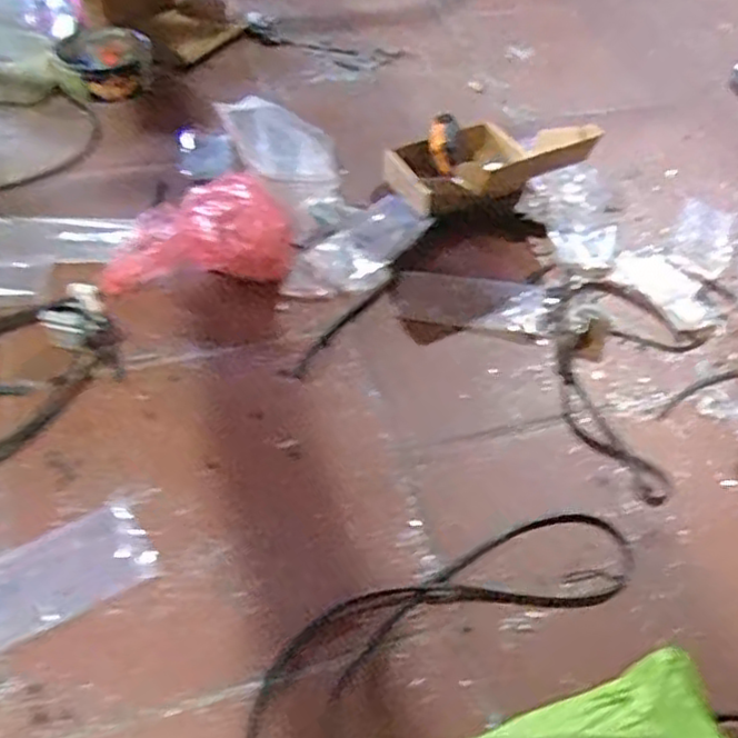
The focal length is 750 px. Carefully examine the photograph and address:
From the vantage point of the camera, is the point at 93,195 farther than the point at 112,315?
Yes

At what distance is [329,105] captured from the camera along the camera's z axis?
1309 mm

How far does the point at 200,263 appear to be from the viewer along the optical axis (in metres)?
0.974

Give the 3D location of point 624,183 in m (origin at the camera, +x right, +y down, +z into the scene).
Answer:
(0.397, -0.287, 1.152)

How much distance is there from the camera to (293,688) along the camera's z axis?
2.166ft

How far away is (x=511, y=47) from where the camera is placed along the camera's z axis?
147.5 centimetres

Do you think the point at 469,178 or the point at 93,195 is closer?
the point at 469,178

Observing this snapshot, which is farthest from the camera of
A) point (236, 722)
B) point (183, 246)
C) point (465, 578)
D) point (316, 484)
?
point (183, 246)

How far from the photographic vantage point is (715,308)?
995 mm

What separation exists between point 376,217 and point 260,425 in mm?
391

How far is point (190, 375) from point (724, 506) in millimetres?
611

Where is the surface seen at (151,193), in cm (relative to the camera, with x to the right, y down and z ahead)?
(-31.9, -25.9, 114.1)

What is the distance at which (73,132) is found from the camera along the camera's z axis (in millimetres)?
1202

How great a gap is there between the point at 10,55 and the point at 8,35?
7.6 cm

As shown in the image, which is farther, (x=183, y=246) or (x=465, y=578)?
(x=183, y=246)

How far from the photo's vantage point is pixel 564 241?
1.067 meters

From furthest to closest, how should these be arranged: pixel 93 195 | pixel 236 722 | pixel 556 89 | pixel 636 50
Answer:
pixel 636 50 → pixel 556 89 → pixel 93 195 → pixel 236 722

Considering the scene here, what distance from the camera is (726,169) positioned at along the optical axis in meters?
1.208

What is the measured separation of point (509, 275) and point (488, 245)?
0.067 m

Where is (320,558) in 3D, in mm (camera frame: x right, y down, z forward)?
(-47, 188, 747)

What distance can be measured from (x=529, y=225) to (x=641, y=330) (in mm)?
245

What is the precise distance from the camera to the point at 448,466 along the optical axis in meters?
0.819

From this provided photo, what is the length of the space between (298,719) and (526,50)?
1293 mm
